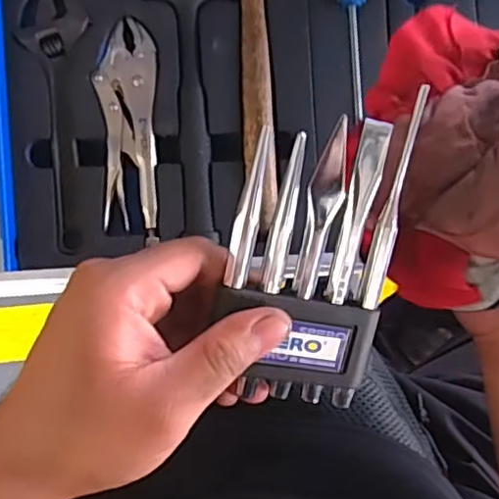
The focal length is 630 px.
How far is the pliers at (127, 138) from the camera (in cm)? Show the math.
Edge pixels: (126, 16), (127, 232)
Real size across the line of sight ≈ 21.0 cm
Size in pixels = √((127 − 126)² + (232 − 16)²) = 216 px
Depth = focal length × real size / size in pixels = 630 × 21.0 / 216 = 61.2 cm
